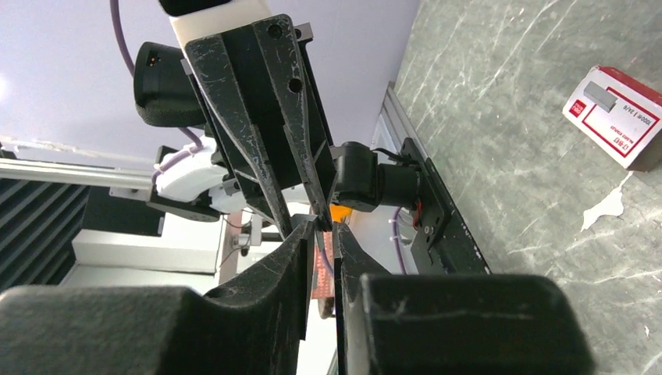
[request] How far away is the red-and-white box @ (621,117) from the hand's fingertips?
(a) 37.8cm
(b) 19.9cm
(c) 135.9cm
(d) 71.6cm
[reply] b
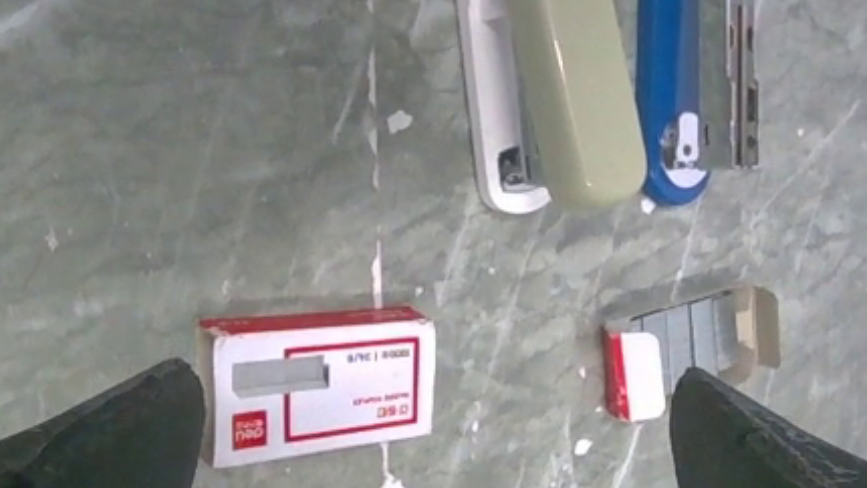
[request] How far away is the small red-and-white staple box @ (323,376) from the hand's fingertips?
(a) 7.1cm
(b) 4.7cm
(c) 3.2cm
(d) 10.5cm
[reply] d
